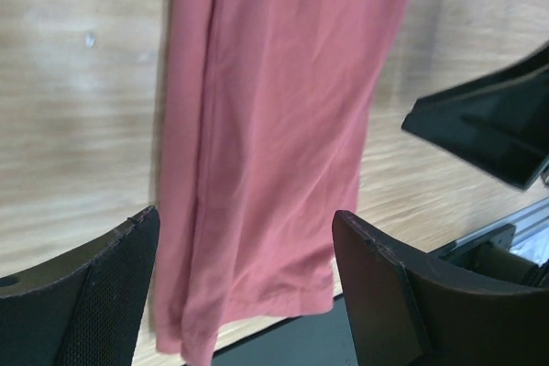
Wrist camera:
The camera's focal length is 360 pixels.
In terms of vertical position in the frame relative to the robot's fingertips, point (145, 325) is further down.
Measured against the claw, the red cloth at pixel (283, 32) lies right.
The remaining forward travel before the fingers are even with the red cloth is 0.12 m.
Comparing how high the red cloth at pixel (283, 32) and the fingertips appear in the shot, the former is higher.
